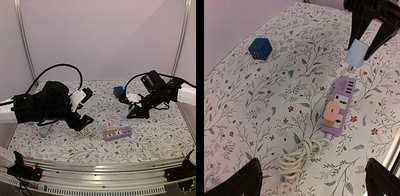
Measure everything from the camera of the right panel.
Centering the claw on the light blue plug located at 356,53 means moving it 7 cm right and 6 cm up.
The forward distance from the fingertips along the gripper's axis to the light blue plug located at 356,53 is 15 cm.
